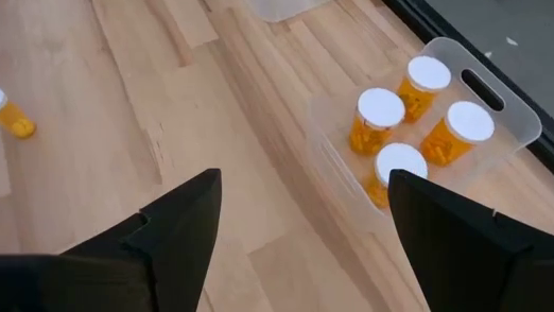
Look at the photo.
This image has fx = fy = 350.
Please work out how wide the white cap located at (379, 104) is. A rough figure will do. Reply in plain English. -> Looks like 5 centimetres.
depth of the white cap located at (379, 104)
A rough figure will do. Reply in plain English. -> 33 centimetres or so.
